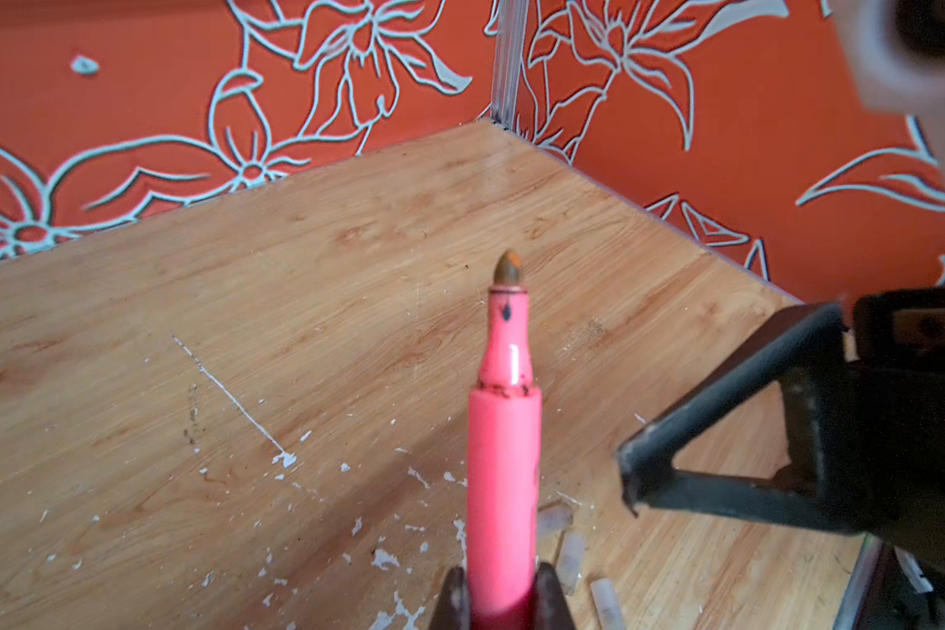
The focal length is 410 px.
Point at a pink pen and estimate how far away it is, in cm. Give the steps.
Position in the image: (506, 396)
Endpoints: (467, 491), (537, 492)
Size in pixels = √((537 - 467)² + (492 - 491)²) = 70 px
True size ≈ 1.4 cm
Distance = focal length × true size / size in pixels = 410 × 1.4 / 70 = 8.2 cm
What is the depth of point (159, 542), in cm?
27.3
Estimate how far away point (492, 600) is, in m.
0.080
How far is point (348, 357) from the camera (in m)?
0.383
